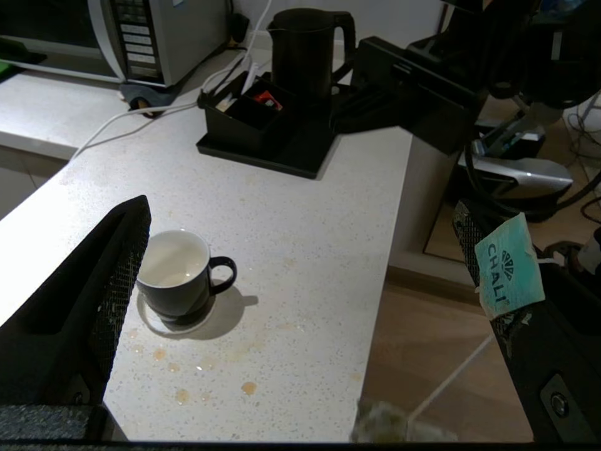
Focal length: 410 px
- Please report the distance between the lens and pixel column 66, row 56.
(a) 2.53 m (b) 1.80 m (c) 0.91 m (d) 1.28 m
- c
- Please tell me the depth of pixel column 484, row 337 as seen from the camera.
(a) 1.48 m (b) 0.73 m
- a
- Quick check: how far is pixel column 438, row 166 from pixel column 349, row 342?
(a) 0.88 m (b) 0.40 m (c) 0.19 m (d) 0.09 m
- a
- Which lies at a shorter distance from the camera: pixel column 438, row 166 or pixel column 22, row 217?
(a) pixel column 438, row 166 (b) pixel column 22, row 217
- b
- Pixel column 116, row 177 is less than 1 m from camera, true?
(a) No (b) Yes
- b
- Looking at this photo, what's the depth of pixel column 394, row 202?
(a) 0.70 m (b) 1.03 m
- a
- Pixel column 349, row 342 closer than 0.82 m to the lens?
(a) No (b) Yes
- b
